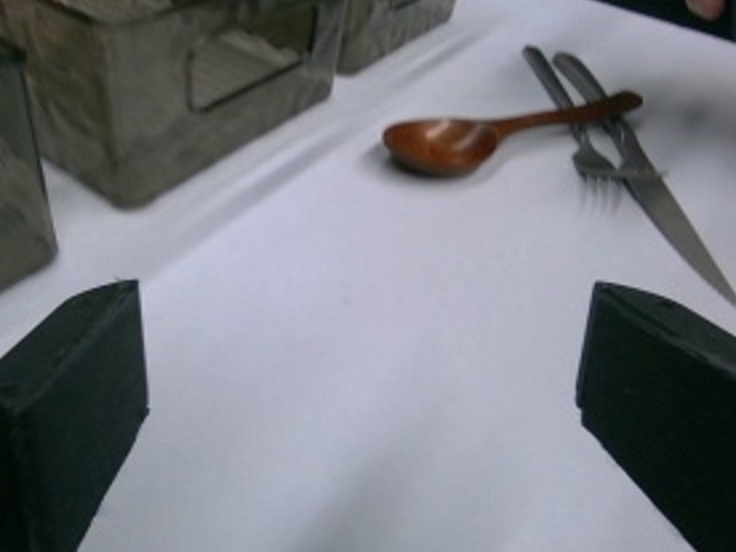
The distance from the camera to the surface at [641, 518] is 182 mm.
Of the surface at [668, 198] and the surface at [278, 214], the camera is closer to the surface at [278, 214].
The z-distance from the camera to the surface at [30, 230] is 186 mm.
